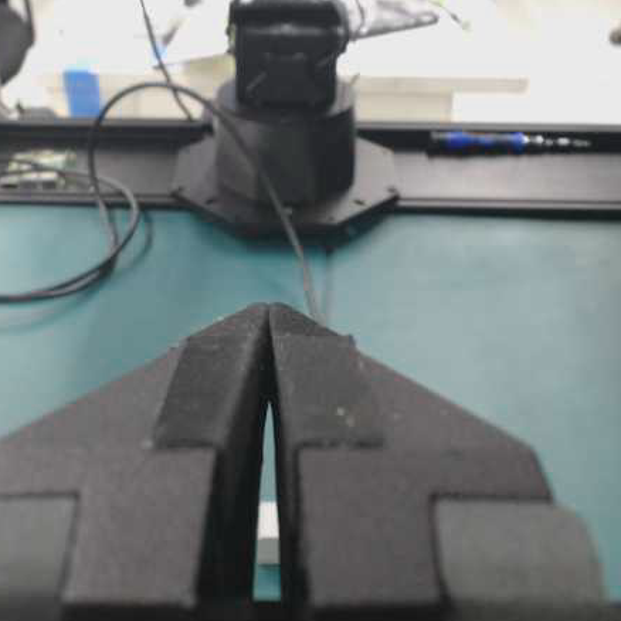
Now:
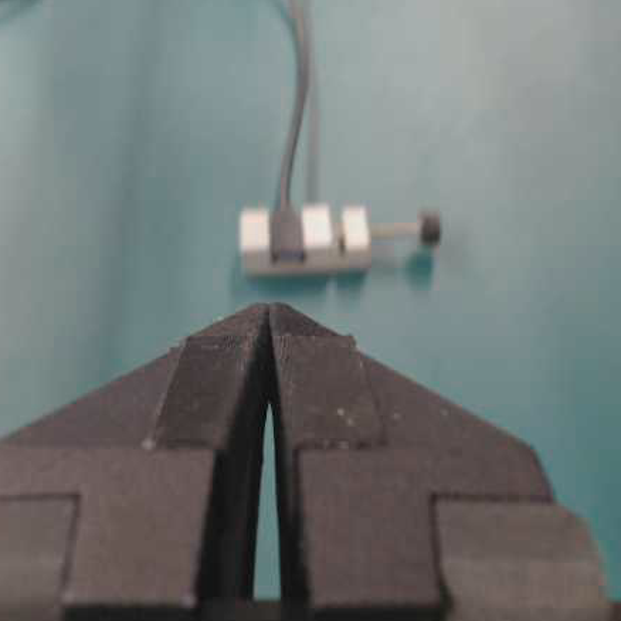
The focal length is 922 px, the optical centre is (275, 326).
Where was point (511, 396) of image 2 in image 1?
out of view
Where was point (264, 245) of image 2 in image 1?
[272, 537]
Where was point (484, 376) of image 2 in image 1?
out of view
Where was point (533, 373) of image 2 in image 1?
out of view
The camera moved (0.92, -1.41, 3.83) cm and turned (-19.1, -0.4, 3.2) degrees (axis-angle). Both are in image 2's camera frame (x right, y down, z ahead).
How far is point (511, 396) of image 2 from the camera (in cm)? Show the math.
Match in image 1: out of view, so can't triangulate
Estimated depth ≈ 43.3 cm
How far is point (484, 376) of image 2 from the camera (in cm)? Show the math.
Match in image 1: out of view, so can't triangulate
Estimated depth ≈ 44.1 cm
